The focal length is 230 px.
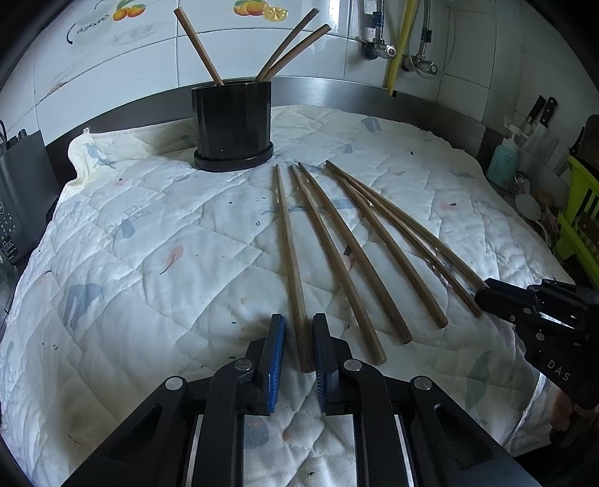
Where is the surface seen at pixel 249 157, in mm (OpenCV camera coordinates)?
(-62, -127, 259)

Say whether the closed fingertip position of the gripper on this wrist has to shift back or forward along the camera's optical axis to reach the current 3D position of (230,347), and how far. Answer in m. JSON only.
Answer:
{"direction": "back", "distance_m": 0.018}

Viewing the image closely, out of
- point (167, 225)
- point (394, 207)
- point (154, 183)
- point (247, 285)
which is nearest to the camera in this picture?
point (247, 285)

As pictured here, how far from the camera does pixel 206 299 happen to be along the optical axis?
133mm

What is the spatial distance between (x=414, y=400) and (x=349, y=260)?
0.114m

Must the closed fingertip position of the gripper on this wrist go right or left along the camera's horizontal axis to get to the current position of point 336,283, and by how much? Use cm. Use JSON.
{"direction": "right", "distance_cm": 2.4}

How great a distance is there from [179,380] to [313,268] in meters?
0.110

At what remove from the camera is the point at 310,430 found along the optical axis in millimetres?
86

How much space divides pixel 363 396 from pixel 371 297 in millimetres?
85

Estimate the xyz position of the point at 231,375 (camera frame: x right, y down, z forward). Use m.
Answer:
(-0.024, 0.041, 0.071)

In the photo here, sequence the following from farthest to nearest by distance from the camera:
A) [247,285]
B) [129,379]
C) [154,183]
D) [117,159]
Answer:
[117,159] → [154,183] → [247,285] → [129,379]

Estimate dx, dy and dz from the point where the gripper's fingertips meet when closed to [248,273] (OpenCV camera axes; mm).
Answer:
(-34, -26, 19)

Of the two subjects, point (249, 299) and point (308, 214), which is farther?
point (308, 214)

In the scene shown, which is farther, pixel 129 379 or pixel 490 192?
pixel 490 192

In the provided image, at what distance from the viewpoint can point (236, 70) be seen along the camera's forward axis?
29.5 centimetres

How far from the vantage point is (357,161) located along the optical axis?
0.299 meters

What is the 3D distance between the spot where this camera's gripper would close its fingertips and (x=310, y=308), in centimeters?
1.0

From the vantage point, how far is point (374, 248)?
17.3 centimetres

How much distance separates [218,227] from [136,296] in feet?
0.285

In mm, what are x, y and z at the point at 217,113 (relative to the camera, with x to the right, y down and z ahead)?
(-93, -165, 209)

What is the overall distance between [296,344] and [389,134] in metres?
0.460

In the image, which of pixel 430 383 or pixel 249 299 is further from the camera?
pixel 249 299

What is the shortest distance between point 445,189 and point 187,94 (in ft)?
1.413

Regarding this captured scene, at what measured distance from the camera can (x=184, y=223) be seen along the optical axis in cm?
18.3

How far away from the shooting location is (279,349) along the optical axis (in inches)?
3.86

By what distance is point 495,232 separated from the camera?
208mm

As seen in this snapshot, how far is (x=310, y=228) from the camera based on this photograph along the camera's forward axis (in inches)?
7.24
